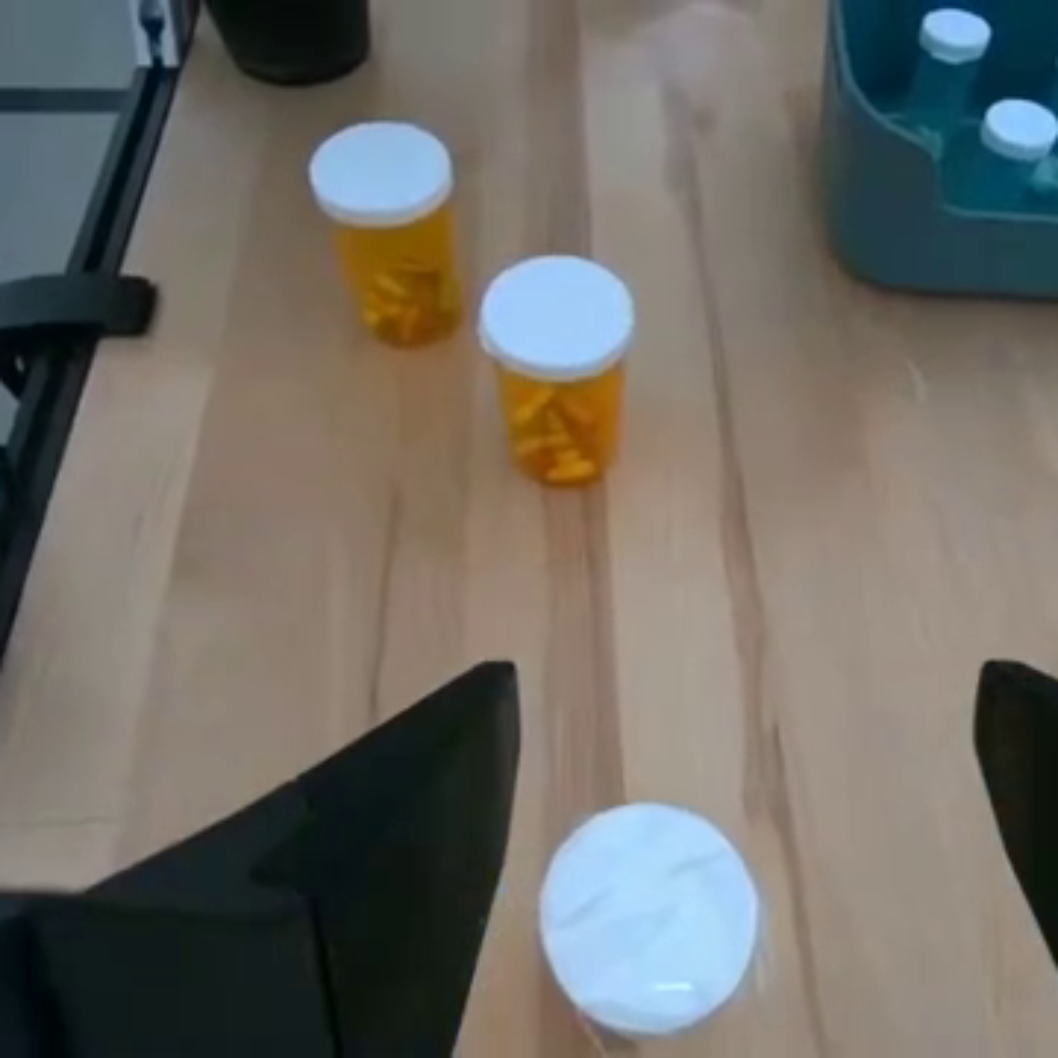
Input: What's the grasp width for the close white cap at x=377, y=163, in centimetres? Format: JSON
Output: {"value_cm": 4.5}
